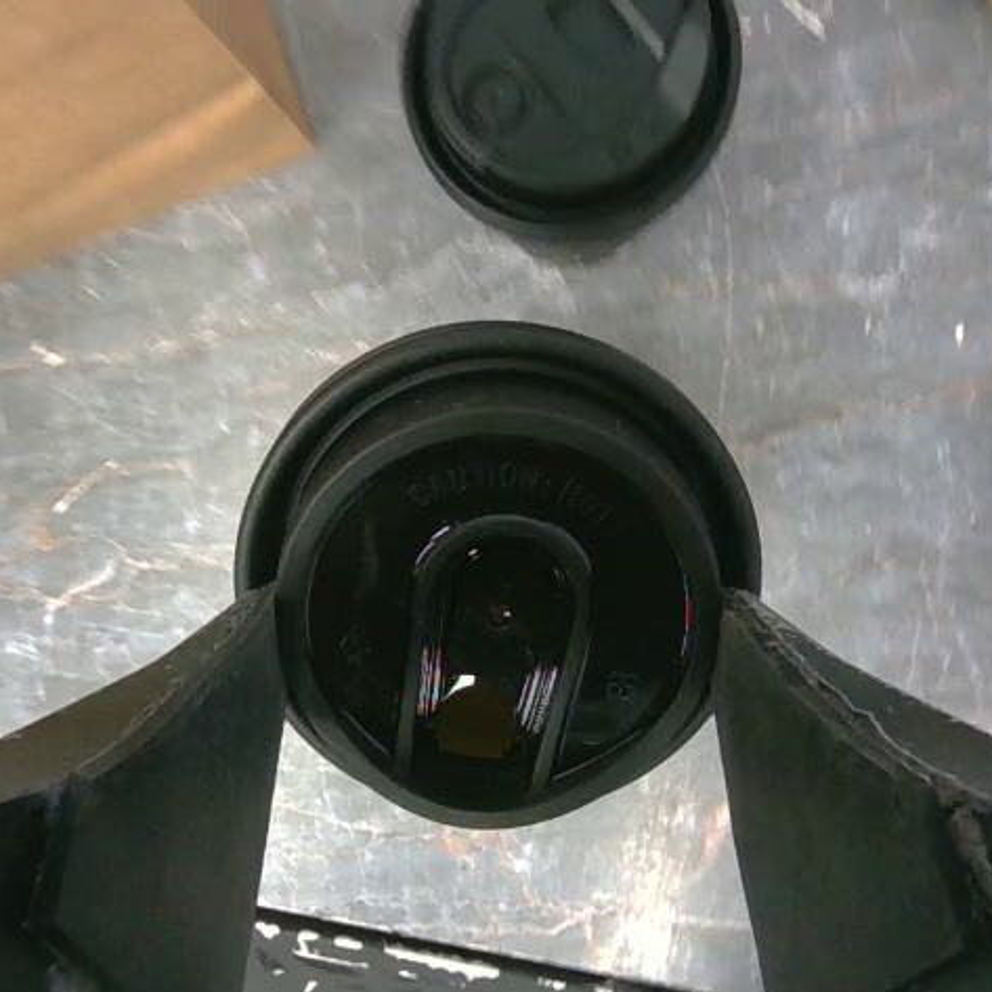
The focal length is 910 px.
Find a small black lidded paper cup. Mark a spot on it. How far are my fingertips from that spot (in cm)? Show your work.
Where the fingertips would meet: pixel (501, 608), depth ≈ 15.0 cm
Small black lidded paper cup: pixel (496, 472), depth ≈ 13.7 cm
Ahead = object depth − fingertip depth = 13.7 − 15.0 = -1.3 cm
Right of the fingertips ≈ -0.1 cm
Down from the fingertips ≈ -2.2 cm
Distance = √(ahead² + right² + down²) = √((-1.3)² + (-0.1)² + (-2.2)²) = 2.6 cm
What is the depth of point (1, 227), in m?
0.323
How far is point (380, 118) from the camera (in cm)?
35.0
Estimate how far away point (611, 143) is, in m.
0.224
